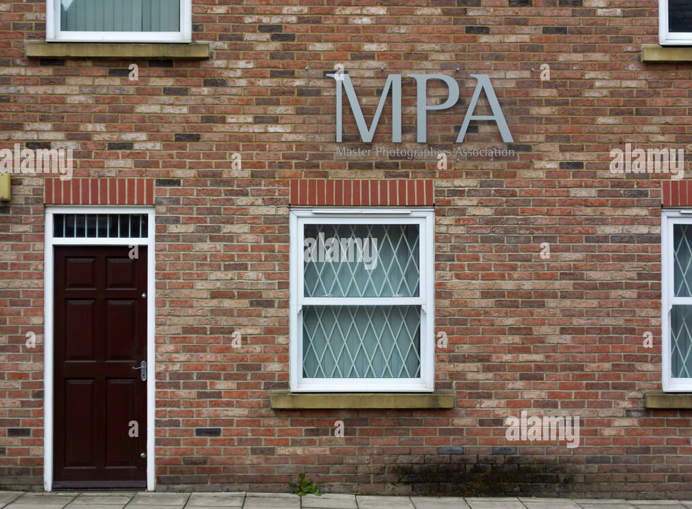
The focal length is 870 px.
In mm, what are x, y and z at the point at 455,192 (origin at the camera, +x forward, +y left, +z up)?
(8148, -1026, 579)

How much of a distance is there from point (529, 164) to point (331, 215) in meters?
1.91

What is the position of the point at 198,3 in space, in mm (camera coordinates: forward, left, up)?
(8159, 1374, 2340)

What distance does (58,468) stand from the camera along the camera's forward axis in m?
7.93

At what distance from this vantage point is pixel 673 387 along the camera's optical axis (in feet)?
26.7

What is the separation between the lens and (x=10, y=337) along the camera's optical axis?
7.91m

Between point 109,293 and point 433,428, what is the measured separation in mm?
3260

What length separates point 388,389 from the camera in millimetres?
8090

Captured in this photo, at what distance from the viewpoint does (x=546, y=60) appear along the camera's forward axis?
825 centimetres

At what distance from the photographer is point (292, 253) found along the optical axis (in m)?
8.08

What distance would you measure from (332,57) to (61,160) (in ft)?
8.81

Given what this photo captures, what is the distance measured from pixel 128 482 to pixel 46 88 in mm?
3721

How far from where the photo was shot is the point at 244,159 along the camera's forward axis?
8.08m

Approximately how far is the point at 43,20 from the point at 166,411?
3785mm

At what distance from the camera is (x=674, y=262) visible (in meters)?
8.30

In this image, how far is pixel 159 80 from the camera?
319 inches

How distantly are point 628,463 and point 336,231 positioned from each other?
3474 millimetres

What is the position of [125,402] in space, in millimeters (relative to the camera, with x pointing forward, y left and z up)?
(7992, 2041, -1370)
